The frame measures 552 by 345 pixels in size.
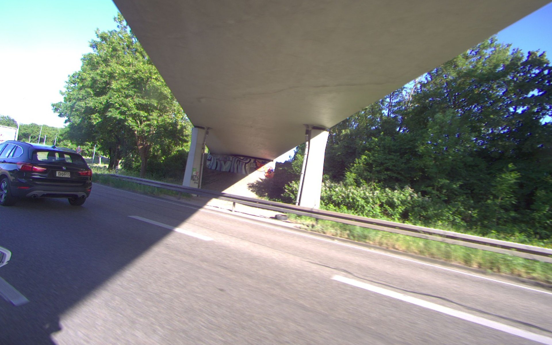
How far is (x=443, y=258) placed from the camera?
7303mm

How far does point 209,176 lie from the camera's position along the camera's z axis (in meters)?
35.0

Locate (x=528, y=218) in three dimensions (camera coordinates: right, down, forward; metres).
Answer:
(13.94, 2.04, 15.72)

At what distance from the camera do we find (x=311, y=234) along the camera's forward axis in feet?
30.2

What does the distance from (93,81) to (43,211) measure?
17649mm

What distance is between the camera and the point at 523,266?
257 inches

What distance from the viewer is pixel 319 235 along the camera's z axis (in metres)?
9.12

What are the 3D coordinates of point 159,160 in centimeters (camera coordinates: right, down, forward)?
(-1430, -230, 3460)

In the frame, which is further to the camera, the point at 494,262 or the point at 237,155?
the point at 237,155

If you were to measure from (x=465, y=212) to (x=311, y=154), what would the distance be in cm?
1050

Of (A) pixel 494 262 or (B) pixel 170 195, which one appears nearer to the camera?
(A) pixel 494 262

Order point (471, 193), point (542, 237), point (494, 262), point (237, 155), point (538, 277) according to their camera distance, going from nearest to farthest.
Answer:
point (538, 277) → point (494, 262) → point (542, 237) → point (471, 193) → point (237, 155)

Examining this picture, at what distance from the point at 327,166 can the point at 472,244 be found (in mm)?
19336

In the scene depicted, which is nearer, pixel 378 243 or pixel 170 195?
pixel 378 243

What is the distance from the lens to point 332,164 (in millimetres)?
26646

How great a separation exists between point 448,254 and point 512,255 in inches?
50.7

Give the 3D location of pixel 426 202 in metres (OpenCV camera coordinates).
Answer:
(9.09, 1.31, 17.29)

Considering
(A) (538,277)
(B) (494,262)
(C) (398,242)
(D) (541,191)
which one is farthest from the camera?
(D) (541,191)

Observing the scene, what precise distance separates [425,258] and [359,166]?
13.7 metres

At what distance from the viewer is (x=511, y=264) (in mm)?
6579

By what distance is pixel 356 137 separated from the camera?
2909 centimetres

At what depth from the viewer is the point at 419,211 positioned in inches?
668

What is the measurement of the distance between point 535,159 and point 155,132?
96.0ft
